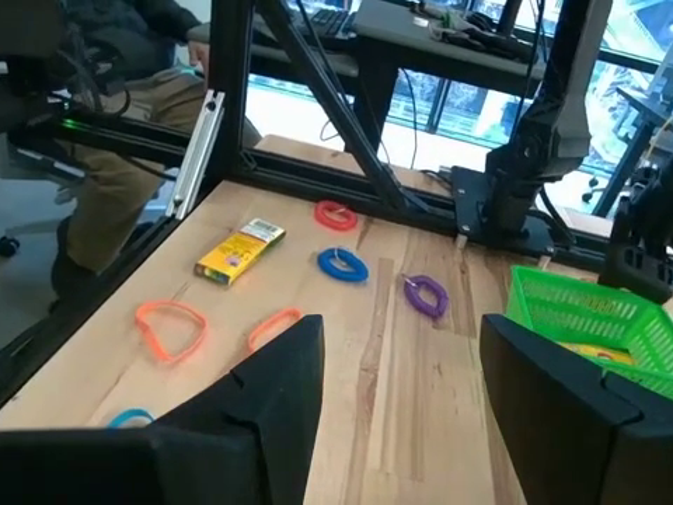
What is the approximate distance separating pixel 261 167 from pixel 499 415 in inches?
21.87

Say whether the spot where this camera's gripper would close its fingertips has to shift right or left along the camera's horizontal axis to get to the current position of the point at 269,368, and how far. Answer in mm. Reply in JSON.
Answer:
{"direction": "left", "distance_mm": 29}

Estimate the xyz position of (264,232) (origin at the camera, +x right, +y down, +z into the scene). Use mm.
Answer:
(-74, -21, 478)

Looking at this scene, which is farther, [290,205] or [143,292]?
[290,205]

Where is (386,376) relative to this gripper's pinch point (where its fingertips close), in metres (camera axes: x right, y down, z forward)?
(0.022, 0.081, 0.254)

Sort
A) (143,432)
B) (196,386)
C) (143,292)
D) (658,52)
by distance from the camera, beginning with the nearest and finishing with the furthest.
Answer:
(143,432), (196,386), (143,292), (658,52)

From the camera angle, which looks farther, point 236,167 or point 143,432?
point 236,167

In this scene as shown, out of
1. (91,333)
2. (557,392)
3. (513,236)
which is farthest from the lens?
(513,236)

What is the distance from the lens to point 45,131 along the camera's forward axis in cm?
60.8

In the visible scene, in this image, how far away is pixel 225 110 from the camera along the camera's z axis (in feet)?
1.763

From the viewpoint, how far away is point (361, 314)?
418 mm

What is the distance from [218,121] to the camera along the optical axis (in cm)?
53.0

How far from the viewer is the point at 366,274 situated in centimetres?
46.5

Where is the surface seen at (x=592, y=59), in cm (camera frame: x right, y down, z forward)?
(26.6, -20.1, 45.1)

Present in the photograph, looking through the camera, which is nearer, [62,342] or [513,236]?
[62,342]

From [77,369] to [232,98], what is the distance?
1.103 ft

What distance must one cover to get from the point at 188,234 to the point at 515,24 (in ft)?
3.707

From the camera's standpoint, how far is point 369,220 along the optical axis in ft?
1.858

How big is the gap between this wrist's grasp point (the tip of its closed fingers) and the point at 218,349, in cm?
27.7

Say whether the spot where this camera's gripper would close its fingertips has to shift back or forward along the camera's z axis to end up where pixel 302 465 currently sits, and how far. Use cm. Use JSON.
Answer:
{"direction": "back", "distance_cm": 2.5}

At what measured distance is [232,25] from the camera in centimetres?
48.6

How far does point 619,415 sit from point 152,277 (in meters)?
0.409

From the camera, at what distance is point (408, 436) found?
319 mm

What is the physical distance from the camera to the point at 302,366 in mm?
79

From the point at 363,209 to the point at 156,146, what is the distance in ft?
0.918

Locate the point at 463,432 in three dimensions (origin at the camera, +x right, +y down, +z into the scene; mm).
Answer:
(94, 133, 330)

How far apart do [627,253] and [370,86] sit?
2.357 ft
